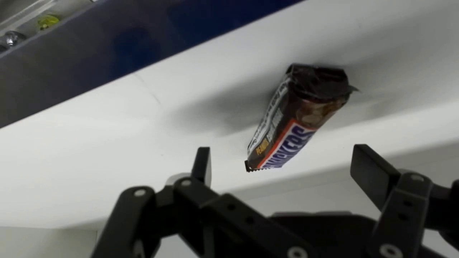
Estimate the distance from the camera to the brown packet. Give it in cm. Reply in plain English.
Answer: 13.6 centimetres or so.
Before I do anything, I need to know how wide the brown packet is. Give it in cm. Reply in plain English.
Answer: The brown packet: about 3.3 centimetres.
